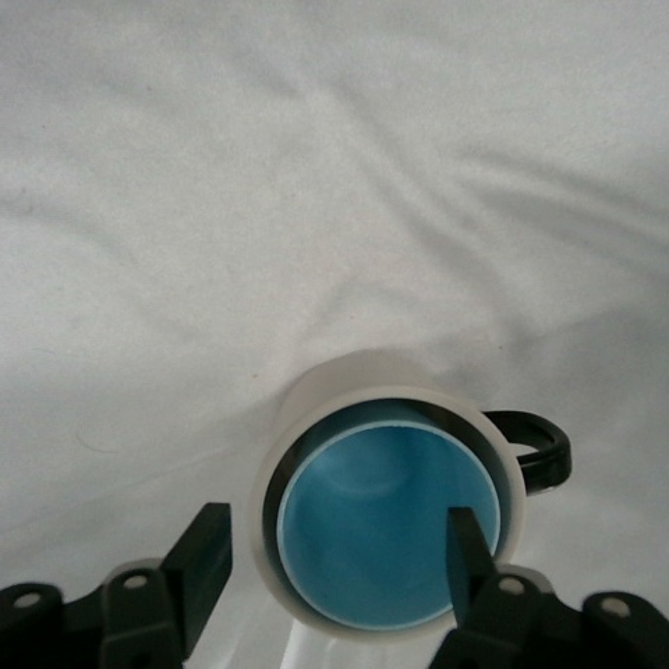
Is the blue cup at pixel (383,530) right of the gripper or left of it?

Right

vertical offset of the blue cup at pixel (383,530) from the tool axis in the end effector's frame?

25 mm down

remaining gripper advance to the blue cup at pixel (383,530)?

64 mm

